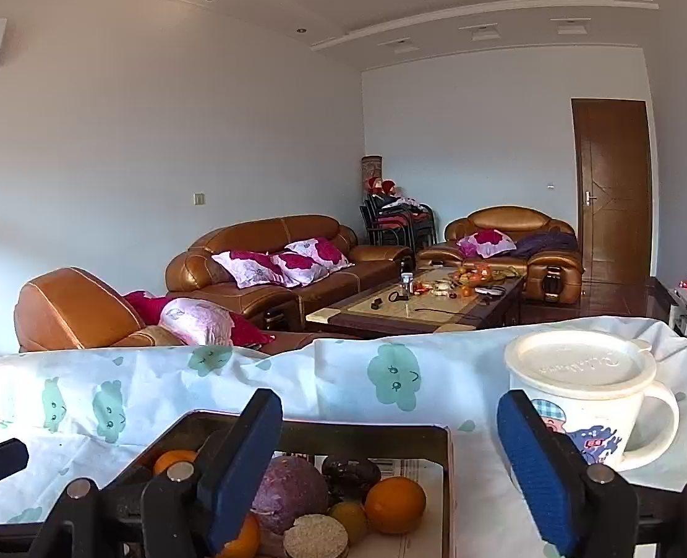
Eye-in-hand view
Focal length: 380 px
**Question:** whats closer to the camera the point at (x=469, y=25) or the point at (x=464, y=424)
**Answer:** point at (x=464, y=424)

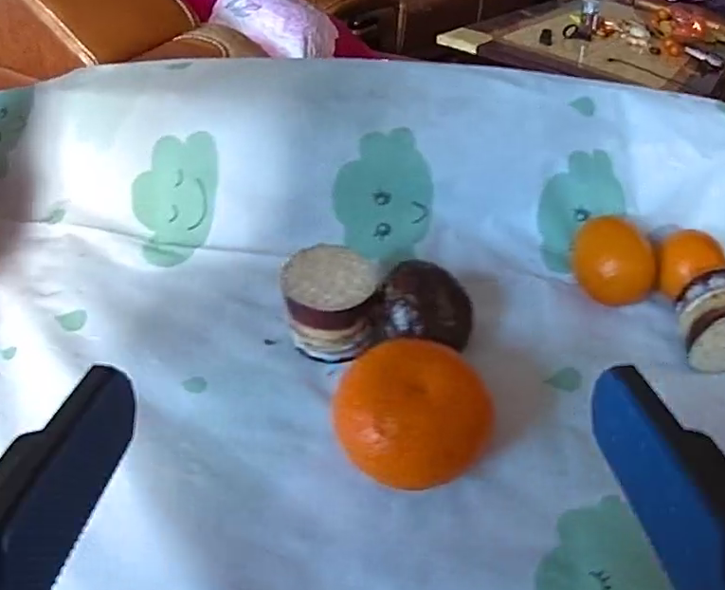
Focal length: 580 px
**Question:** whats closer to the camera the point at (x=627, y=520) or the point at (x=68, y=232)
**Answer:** point at (x=627, y=520)

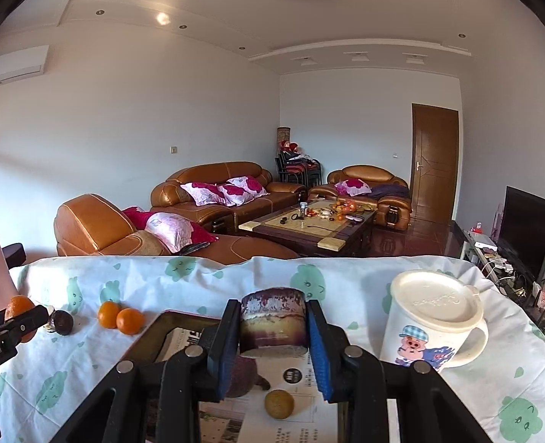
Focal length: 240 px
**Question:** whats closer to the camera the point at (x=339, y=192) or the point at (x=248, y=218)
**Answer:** point at (x=248, y=218)

